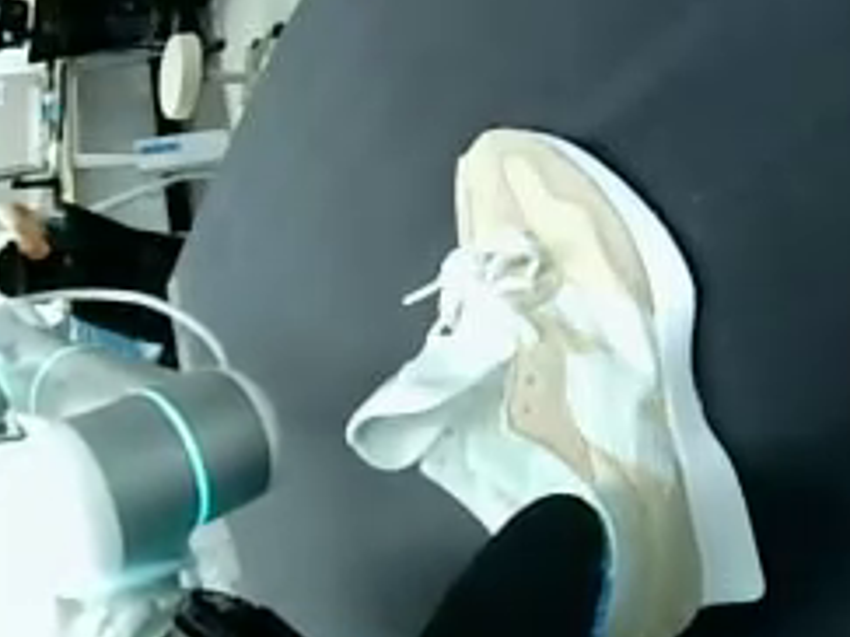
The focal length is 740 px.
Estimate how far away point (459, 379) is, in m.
0.294
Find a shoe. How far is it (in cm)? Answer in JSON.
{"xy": [550, 376], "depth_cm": 30.9}
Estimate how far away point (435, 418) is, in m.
0.334
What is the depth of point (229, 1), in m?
3.083
